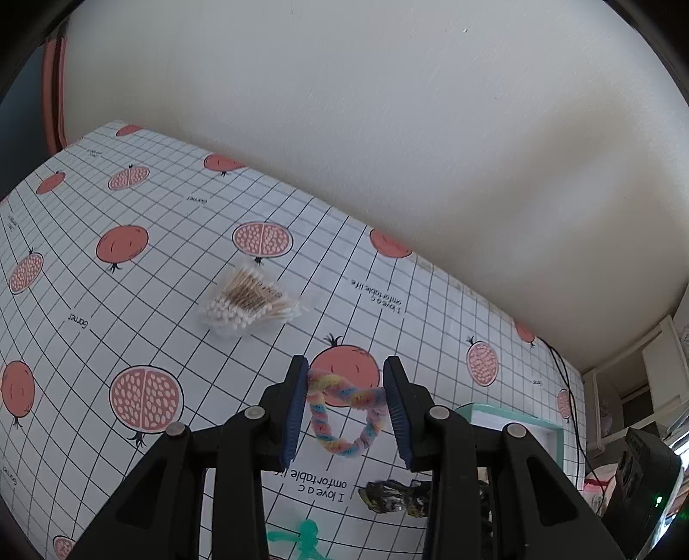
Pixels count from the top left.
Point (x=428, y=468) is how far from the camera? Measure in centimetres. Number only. 6.4
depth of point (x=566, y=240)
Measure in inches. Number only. 12.4
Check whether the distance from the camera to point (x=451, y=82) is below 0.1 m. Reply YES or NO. NO
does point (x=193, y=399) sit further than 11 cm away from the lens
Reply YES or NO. YES
